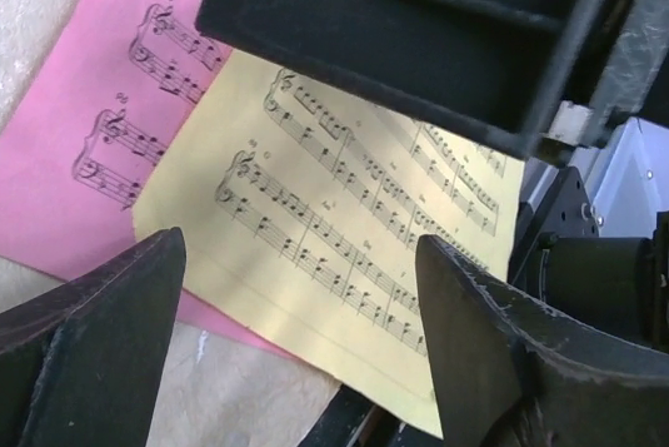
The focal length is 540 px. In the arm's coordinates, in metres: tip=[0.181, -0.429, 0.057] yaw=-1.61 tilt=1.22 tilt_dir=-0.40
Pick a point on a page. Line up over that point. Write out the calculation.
Page: pixel (305, 183)
Going straight down, the gripper lands at: (208, 250)
Gap right in the picture ≈ 0.042 m
Gap up in the picture ≈ 0.028 m
Picture right, in the arm's axes = (cos(yaw), sin(yaw)) = (cos(-1.61), sin(-1.61)) = (-0.039, -0.999)
Picture up, in the arm's axes = (-sin(yaw), cos(yaw)) = (0.999, -0.039)
Move = gap right * picture right + gap up * picture up = 0.042 * (-0.039, -0.999) + 0.028 * (0.999, -0.039) = (0.026, -0.043) m
Goal = tip + move = (0.181, -0.429) + (0.026, -0.043) = (0.207, -0.472) m
Length of the move = sqrt(0.026^2 + (-0.043)^2) = 0.050 m
Lined up before the move (within 0.02 m)? 0.050 >= 0.02, so no
